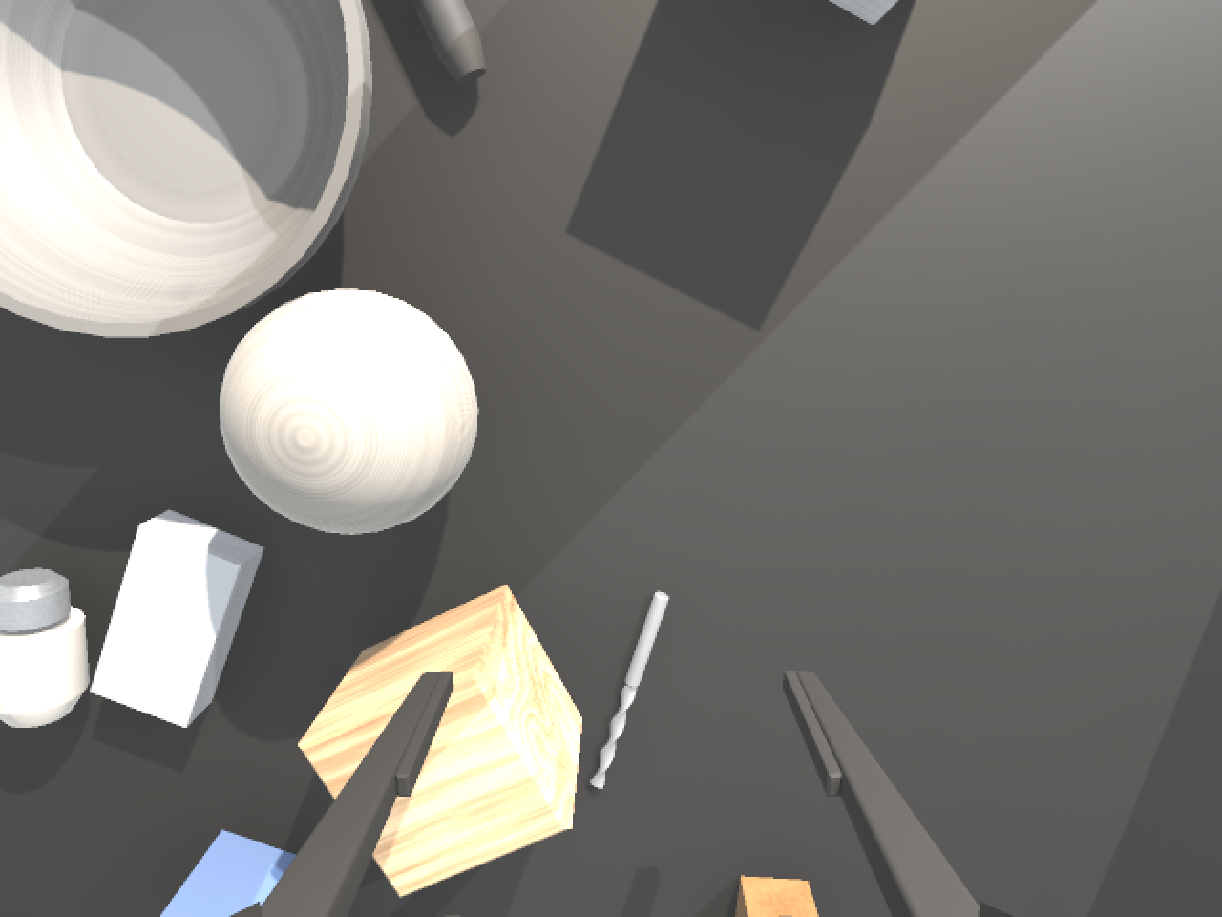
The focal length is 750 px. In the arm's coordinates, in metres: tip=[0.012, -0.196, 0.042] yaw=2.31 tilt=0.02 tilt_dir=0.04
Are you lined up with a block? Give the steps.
Block: pixel (174, 618)
Spot straight below the gripper: (619, 580)
Gap right in the image ≈ -0.122 m
Gap up in the image ≈ -0.005 m
Image right, in the arm's axes = (cos(yaw), sin(yaw)) = (cos(2.31), sin(2.31)) = (-0.674, 0.739)
Image up, in the arm's axes = (-sin(yaw), cos(yaw)) = (-0.739, -0.674)
Move = gap right * image right + gap up * image up = -0.122 * (-0.674, 0.739) + (-0.005) * (-0.739, -0.674) = (0.086, -0.087) m
New position = tip + move = (0.012, -0.196) + (0.086, -0.087) = (0.098, -0.283) m
Distance to move = sqrt(0.086^2 + (-0.087)^2) = 0.122 m
Lined up (within 0.02 m)? 0.122 >= 0.02, so no
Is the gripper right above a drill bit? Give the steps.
Drill bit: pixel (632, 682)
Spot straight below the gripper: (619, 580)
Gap right in the image ≈ 0.004 m
Gap up in the image ≈ -0.031 m
Image right, in the arm's axes = (cos(yaw), sin(yaw)) = (cos(2.31), sin(2.31)) = (-0.674, 0.739)
Image up, in the arm's axes = (-sin(yaw), cos(yaw)) = (-0.739, -0.674)
Move = gap right * image right + gap up * image up = 0.004 * (-0.674, 0.739) + (-0.031) * (-0.739, -0.674) = (0.020, 0.024) m
New position = tip + move = (0.012, -0.196) + (0.020, 0.024) = (0.032, -0.172) m
Distance to move = sqrt(0.020^2 + 0.024^2) = 0.031 m
Lined up (within 0.02 m)? 0.031 >= 0.02, so no
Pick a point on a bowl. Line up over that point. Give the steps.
Bowl: pixel (172, 153)
Spot straight below the gripper: (619, 580)
Gap right in the image ≈ -0.110 m
Gap up in the image ≈ 0.115 m
Image right, in the arm's axes = (cos(yaw), sin(yaw)) = (cos(2.31), sin(2.31)) = (-0.674, 0.739)
Image up, in the arm's axes = (-sin(yaw), cos(yaw)) = (-0.739, -0.674)
Move = gap right * image right + gap up * image up = -0.110 * (-0.674, 0.739) + 0.115 * (-0.739, -0.674) = (-0.011, -0.159) m
New position = tip + move = (0.012, -0.196) + (-0.011, -0.159) = (0.001, -0.355) m
Distance to move = sqrt((-0.011)^2 + (-0.159)^2) = 0.159 m
Already lined up (within 0.02 m)? 0.159 >= 0.02, so no
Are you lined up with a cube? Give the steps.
Cube: pixel (478, 747)
Spot straight below the gripper: (619, 580)
Gap right in the image ≈ -0.033 m
Gap up in the image ≈ -0.021 m
Image right, in the arm's axes = (cos(yaw), sin(yaw)) = (cos(2.31), sin(2.31)) = (-0.674, 0.739)
Image up, in the arm's axes = (-sin(yaw), cos(yaw)) = (-0.739, -0.674)
Move = gap right * image right + gap up * image up = -0.033 * (-0.674, 0.739) + (-0.021) * (-0.739, -0.674) = (0.038, -0.010) m
New position = tip + move = (0.012, -0.196) + (0.038, -0.010) = (0.050, -0.206) m
Distance to move = sqrt(0.038^2 + (-0.010)^2) = 0.039 m
Lined up (within 0.02 m)? 0.039 >= 0.02, so no
